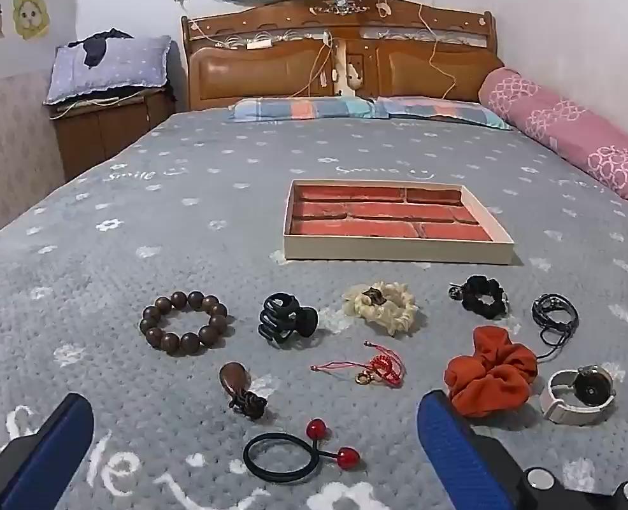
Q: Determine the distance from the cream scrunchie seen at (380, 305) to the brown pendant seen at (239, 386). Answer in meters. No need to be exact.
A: Approximately 0.17 m
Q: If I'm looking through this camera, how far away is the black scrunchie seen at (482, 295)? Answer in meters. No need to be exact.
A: Approximately 0.44 m
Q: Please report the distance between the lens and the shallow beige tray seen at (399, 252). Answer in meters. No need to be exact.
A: Approximately 0.51 m
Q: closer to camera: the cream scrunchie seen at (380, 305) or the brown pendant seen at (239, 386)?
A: The brown pendant
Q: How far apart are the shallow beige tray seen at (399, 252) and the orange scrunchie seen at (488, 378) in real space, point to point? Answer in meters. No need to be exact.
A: Approximately 0.25 m
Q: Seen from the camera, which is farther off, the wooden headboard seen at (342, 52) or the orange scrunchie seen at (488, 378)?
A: The wooden headboard
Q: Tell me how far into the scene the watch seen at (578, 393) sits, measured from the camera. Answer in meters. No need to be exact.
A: Approximately 0.29 m
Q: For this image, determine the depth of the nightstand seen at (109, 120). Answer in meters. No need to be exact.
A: Approximately 1.72 m
